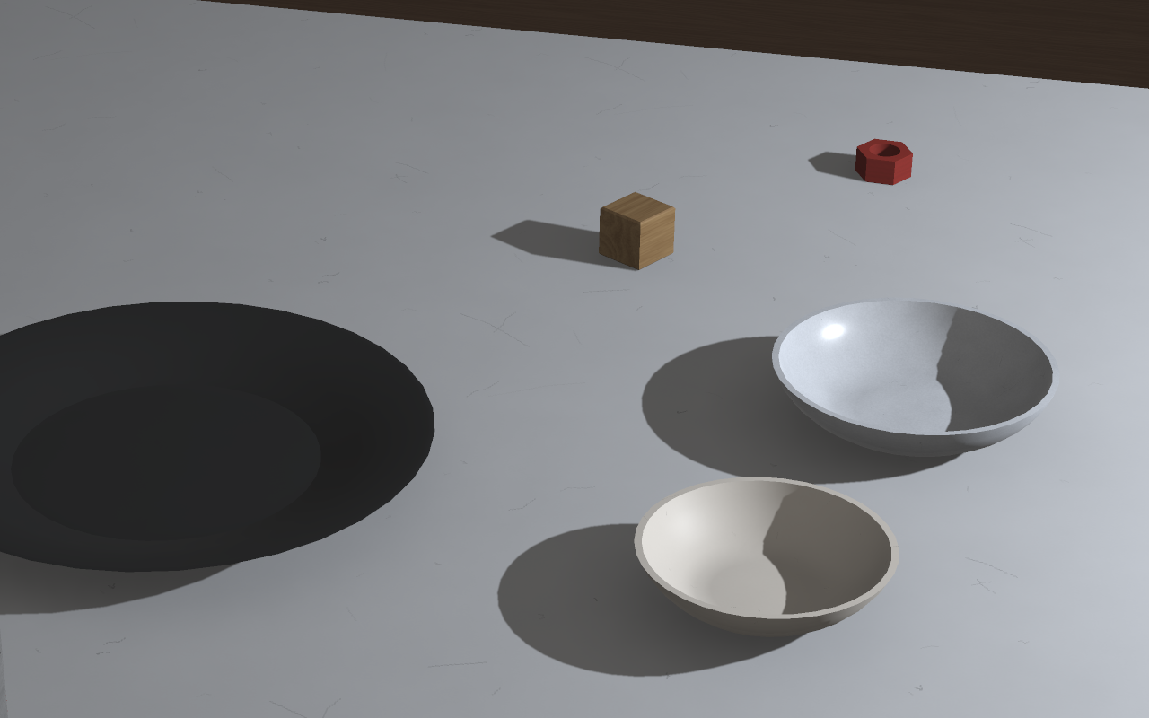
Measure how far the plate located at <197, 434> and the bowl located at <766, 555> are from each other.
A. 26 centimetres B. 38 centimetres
A
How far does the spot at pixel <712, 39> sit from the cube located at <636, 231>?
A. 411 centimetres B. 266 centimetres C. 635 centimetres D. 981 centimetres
B
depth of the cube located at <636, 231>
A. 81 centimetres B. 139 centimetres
B
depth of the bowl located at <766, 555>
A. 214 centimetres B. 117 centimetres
B
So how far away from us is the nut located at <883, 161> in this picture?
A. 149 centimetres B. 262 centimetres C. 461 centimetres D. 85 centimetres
A
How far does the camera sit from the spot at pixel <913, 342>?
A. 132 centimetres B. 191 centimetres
A
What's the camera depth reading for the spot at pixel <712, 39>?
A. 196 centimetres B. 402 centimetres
B
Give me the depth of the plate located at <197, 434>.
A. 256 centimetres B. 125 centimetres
B
